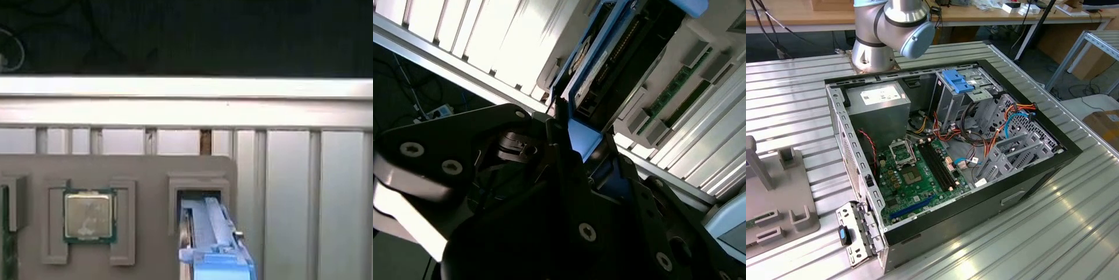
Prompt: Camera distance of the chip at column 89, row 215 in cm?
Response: 31.4

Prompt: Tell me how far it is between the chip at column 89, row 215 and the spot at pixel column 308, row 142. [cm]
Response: 16.3

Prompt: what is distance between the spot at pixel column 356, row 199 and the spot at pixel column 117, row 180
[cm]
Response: 17.3

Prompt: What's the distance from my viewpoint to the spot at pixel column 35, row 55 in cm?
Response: 113.8

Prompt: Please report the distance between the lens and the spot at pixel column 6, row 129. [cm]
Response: 33.0

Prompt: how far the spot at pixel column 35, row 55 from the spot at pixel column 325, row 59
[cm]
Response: 72.1

